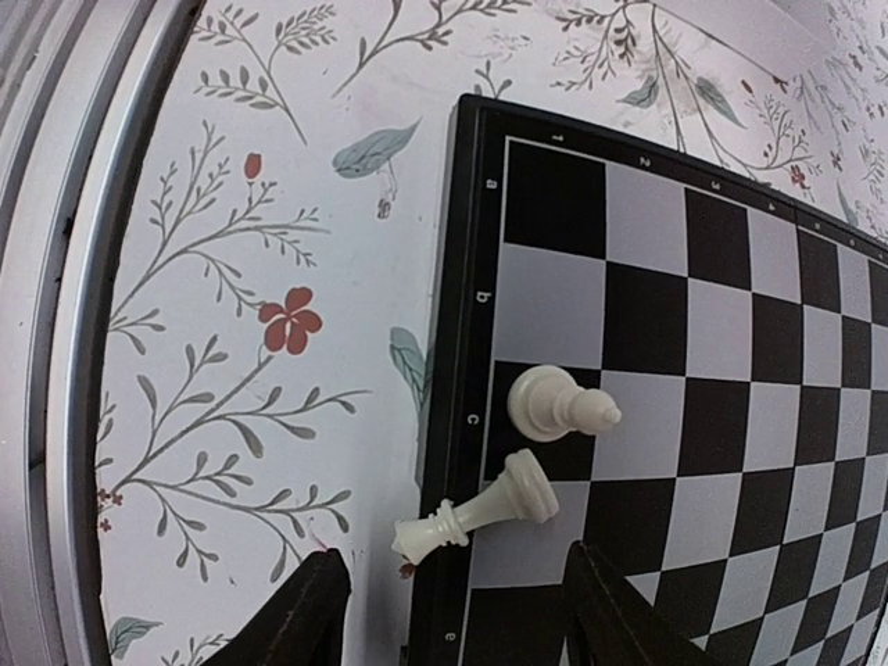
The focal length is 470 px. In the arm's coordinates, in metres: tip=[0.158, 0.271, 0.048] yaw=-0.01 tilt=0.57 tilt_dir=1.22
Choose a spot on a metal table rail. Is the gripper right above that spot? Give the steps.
Metal table rail: at (56, 347)
Going straight down, the gripper lands at: (438, 547)
Gap right in the image ≈ -0.116 m
Gap up in the image ≈ 0.051 m
Image right, in the arm's axes = (cos(yaw), sin(yaw)) = (cos(-0.01), sin(-0.01)) = (1.000, -0.010)
Image up, in the arm's axes = (-sin(yaw), cos(yaw)) = (0.010, 1.000)
Move = gap right × image right + gap up × image up = -0.116 × (1.000, -0.010) + 0.051 × (0.010, 1.000) = (-0.115, 0.052) m
New position = tip + move = (0.158, 0.271) + (-0.115, 0.052) = (0.043, 0.323) m
Length of the move = √((-0.115)² + 0.052²) = 0.126 m
Lined up (within 0.02 m)? 0.126 ≥ 0.02, so no
